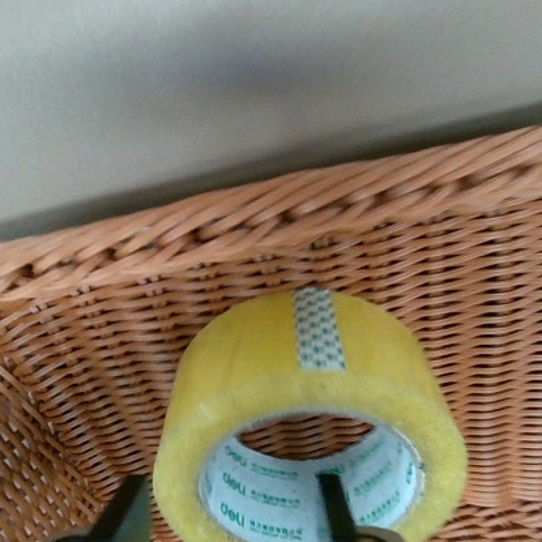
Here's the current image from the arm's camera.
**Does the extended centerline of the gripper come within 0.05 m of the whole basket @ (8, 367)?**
No

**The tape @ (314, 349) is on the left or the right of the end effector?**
I'm going with right.

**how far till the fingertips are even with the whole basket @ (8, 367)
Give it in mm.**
Close to 54 mm.

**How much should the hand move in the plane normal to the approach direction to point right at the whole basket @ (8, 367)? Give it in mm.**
Go 99 mm left and 32 mm up.

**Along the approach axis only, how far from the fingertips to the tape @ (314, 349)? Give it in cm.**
Estimated 1.2 cm.

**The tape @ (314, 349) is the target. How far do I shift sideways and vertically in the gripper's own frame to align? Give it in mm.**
You'd move 27 mm right and 48 mm up.

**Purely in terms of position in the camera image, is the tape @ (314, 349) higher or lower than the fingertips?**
The tape @ (314, 349) is higher in the camera image.

